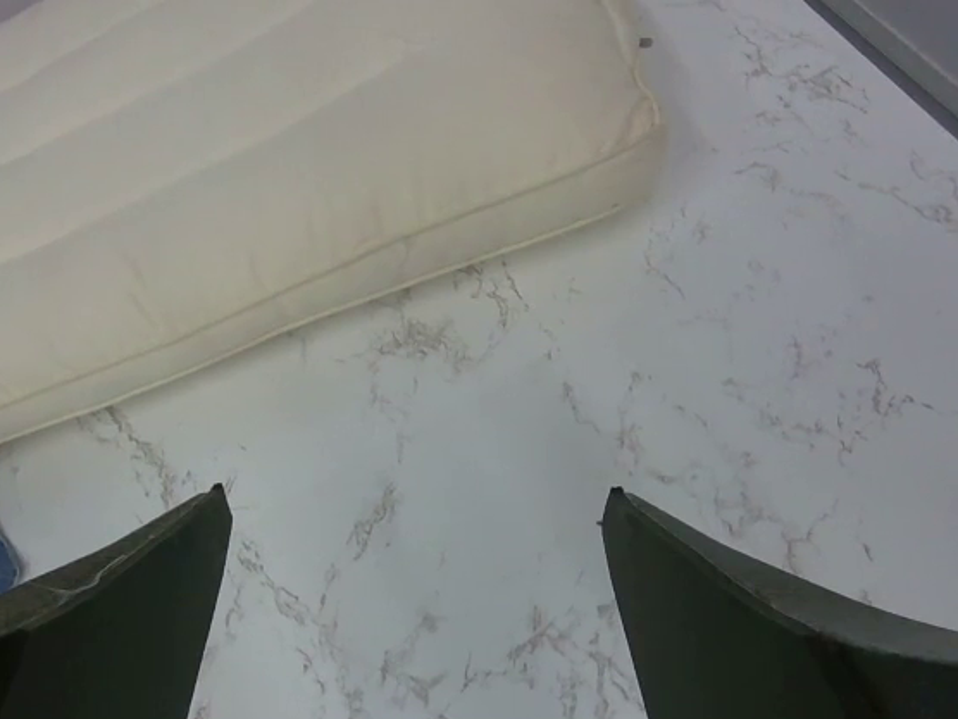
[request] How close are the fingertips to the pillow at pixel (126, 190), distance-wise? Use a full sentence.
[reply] From the fingertips, the distance to the pillow at pixel (126, 190) comes to 11 in.
